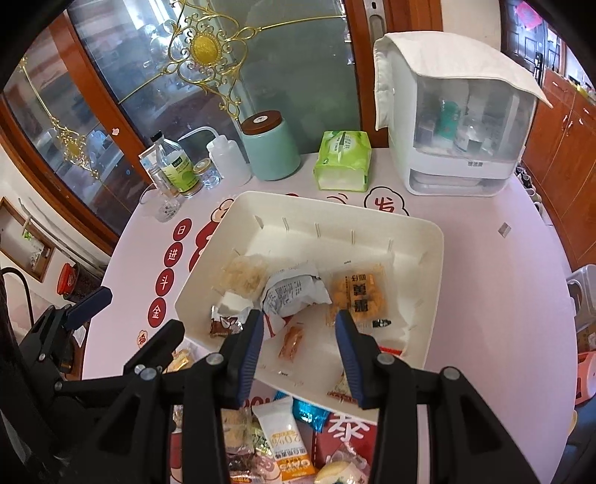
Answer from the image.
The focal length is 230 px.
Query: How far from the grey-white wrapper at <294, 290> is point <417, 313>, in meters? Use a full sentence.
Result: In the real scene, point <417, 313> and the grey-white wrapper at <294, 290> are separated by 0.171 m, point to point.
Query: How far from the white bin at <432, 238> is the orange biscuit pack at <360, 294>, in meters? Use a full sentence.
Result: In the real scene, the orange biscuit pack at <360, 294> and the white bin at <432, 238> are separated by 0.124 m, point to point.
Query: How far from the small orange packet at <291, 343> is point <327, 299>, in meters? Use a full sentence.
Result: In the real scene, point <327, 299> and the small orange packet at <291, 343> are separated by 0.081 m, point to point.
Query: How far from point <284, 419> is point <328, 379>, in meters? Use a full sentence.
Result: In the real scene, point <328, 379> and point <284, 419> are separated by 0.080 m, point to point.
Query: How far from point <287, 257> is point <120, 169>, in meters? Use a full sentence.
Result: In the real scene, point <120, 169> and point <287, 257> are separated by 1.541 m, point to point.
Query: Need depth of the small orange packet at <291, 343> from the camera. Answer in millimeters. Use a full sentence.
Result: The range from the camera to the small orange packet at <291, 343> is 298 mm.
